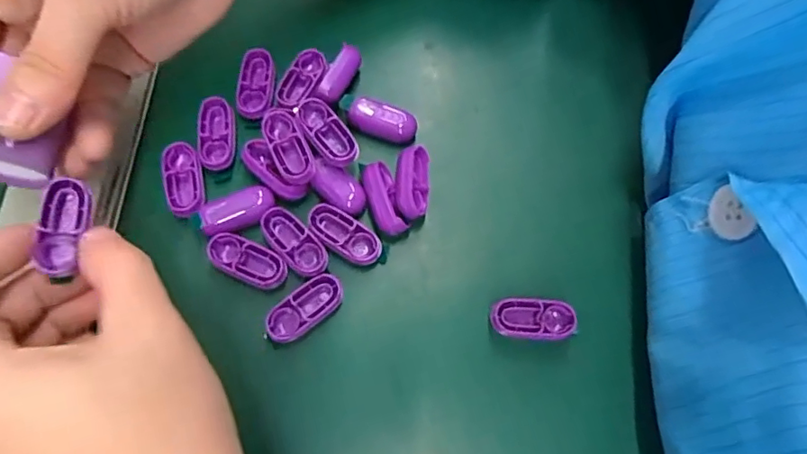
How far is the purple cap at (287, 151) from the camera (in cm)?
23.4
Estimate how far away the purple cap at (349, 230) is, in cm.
23.0
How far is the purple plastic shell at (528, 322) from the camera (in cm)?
22.1
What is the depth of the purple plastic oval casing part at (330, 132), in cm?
23.6
